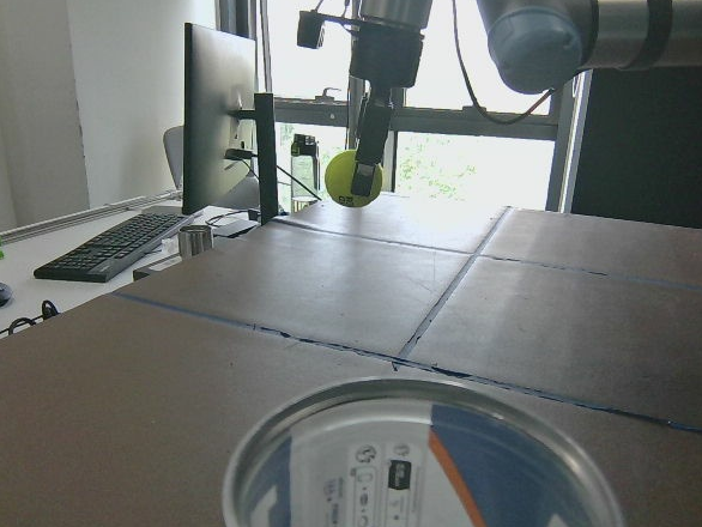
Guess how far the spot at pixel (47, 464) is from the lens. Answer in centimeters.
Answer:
about 42 cm
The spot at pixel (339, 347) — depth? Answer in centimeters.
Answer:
about 61 cm
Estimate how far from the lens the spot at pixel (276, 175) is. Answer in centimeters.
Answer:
about 124 cm
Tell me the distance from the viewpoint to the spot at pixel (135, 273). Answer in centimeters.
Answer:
about 90 cm
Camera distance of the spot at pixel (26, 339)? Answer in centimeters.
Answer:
about 61 cm
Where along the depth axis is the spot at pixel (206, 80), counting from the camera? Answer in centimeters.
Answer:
about 98 cm
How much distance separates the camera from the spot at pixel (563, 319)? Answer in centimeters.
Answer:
about 70 cm
